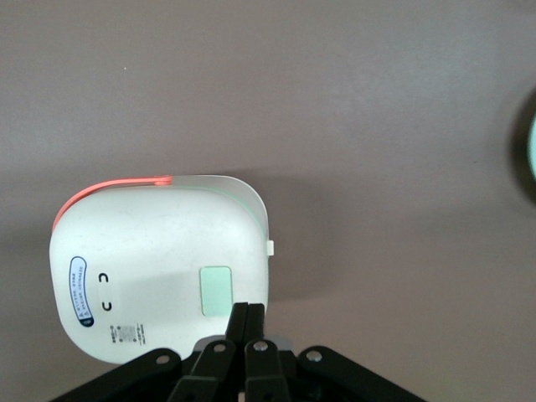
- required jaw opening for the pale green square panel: 26 millimeters
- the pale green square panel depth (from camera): 276 millimeters
